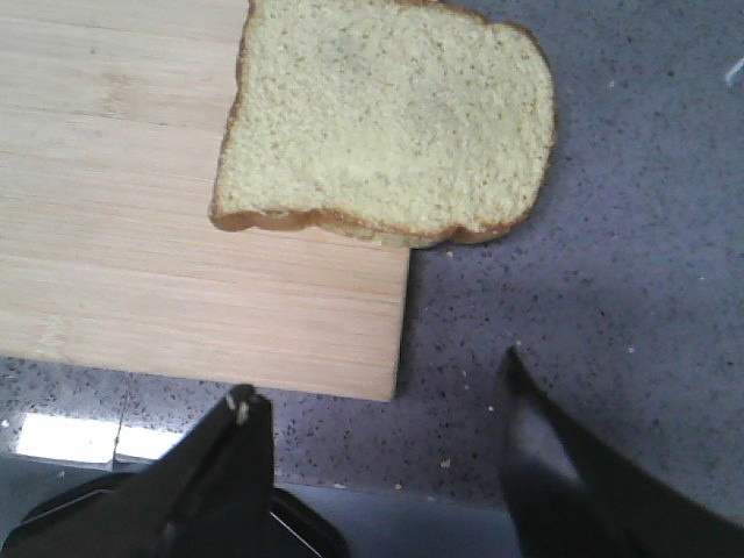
(1) Seen from my wrist camera, is the brown-crusted bread slice at pixel 391,121 above or below my line, and how far (cm)?
Solution: 4.2 up
